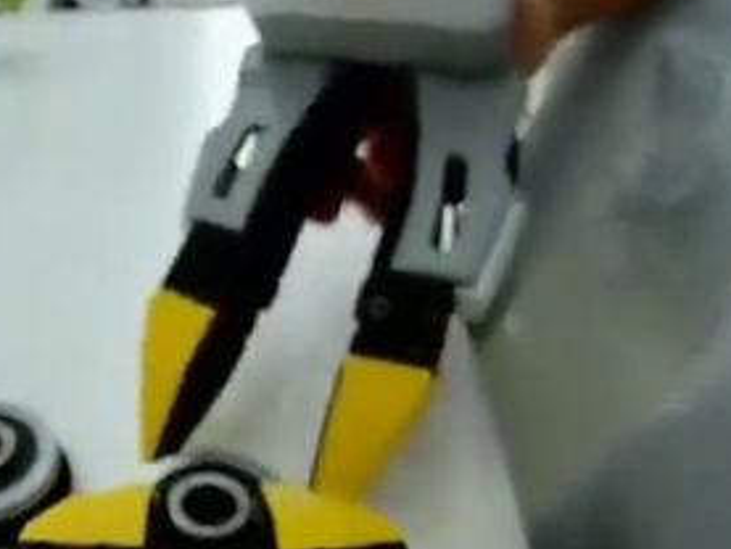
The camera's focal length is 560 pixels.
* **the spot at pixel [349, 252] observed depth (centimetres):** 29.0
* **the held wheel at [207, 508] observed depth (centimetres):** 12.5
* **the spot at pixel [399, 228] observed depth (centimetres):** 14.2
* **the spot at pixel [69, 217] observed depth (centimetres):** 27.6
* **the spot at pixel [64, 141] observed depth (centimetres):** 38.5
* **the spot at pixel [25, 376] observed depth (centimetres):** 16.9
